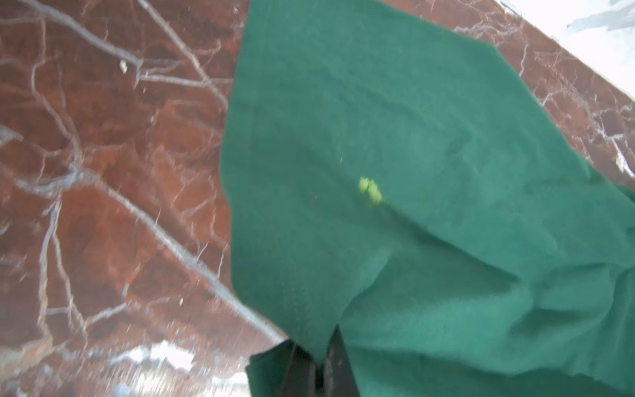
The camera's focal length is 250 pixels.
Is the surface at (122, 385) further away from the camera than the surface at (619, 348)?
A) No
B) Yes
A
Is the surface at (597, 380) further away from the camera than the surface at (135, 9)?
A) No
B) Yes
B
Is the surface at (56, 231) further away from the camera than the surface at (561, 143)?
A) Yes
B) No
B
Using depth, how far is the surface at (487, 184) from the surface at (597, 380)?
A) 22.5 cm
B) 38.2 cm
C) 13.2 cm
D) 7.8 cm
A
Estimate the distance between the camera and the surface at (487, 184).
A) 26.5 cm
B) 55.2 cm
A
If I drew a straight line from the surface at (619, 348) to the surface at (135, 9), how long would it be?
A) 56.6 cm
B) 27.7 cm
C) 115.5 cm
D) 235.9 cm
A
I need the actual distance from the surface at (122, 385) to the surface at (56, 231), not the on-screen one.
A) 52.0 cm
B) 11.3 cm
C) 5.3 cm
D) 24.3 cm
B
